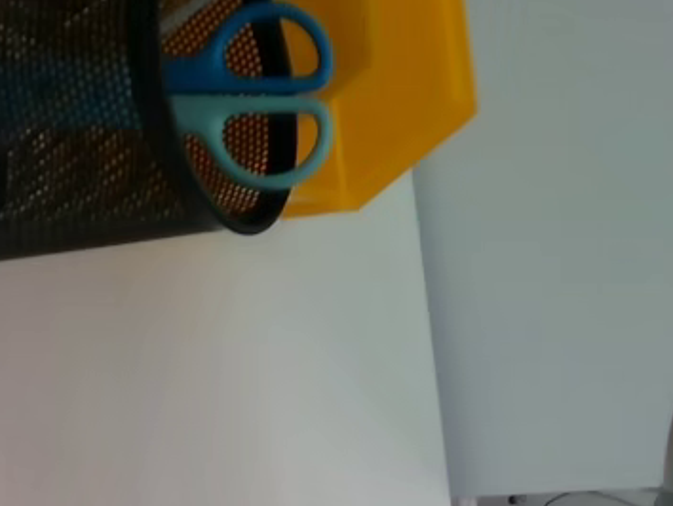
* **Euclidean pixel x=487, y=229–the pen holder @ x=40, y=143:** 573 millimetres
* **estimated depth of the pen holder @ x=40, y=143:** 281 millimetres
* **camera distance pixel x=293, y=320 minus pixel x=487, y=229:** -242 millimetres
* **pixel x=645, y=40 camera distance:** 787 millimetres
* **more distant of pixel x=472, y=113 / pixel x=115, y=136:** pixel x=472, y=113
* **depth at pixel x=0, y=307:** 365 millimetres
